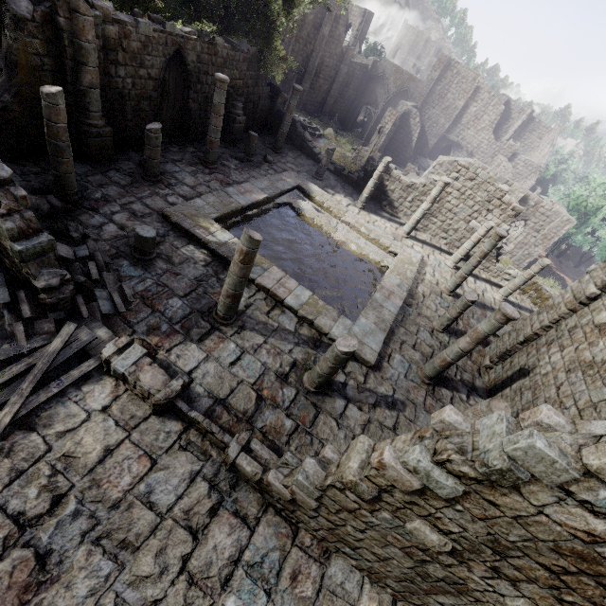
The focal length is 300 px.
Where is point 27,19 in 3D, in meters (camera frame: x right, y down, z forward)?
(-7.87, -8.11, 8.66)

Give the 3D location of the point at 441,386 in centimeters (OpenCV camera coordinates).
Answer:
(530, 320, 1159)

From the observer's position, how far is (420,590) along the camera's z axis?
5.71 meters

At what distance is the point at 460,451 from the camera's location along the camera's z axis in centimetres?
366

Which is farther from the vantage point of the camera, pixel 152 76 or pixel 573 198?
pixel 573 198

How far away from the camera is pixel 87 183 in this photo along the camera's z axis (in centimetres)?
1121

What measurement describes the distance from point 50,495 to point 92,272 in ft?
17.2

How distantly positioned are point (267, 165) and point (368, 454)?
17931 mm

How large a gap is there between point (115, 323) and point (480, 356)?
1447 cm

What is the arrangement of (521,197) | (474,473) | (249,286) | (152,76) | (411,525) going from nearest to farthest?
(474,473) → (411,525) → (249,286) → (152,76) → (521,197)

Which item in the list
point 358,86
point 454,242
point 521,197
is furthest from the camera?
point 358,86

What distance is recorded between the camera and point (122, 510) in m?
5.69

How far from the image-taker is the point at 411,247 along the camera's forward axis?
18.8 m

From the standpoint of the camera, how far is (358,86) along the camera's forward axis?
44188 mm

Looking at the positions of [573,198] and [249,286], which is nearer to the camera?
[249,286]

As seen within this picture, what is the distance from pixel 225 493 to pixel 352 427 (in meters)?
3.89

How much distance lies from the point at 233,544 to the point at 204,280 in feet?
23.7

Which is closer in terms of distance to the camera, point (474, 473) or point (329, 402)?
point (474, 473)

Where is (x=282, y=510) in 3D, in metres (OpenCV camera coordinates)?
(-0.45, 4.57, 6.66)

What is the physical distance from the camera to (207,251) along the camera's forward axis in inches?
447

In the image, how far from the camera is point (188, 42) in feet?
43.8

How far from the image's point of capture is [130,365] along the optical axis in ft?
22.3

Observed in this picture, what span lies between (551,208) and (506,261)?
5621 mm
